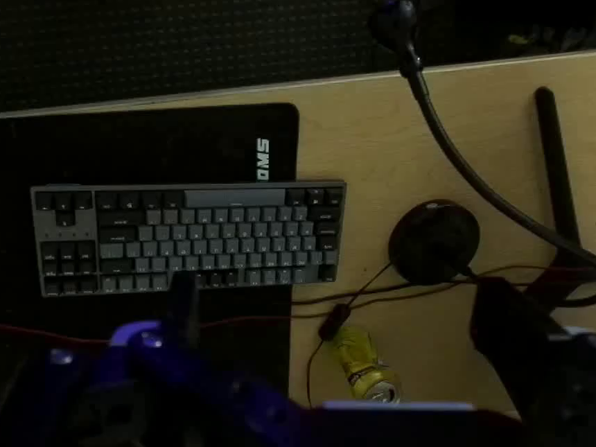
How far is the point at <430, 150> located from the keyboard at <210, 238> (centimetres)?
29.2 centimetres.
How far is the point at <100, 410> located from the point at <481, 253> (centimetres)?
69.9 centimetres.
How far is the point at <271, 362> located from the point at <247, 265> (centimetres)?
18.8 centimetres.
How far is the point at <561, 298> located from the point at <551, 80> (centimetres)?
33.0 centimetres.
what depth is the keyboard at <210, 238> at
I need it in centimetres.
58.4 centimetres.
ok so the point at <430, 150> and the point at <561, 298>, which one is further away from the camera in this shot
The point at <561, 298>.
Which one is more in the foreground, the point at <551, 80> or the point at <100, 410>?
The point at <100, 410>.
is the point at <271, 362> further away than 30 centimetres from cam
Yes.
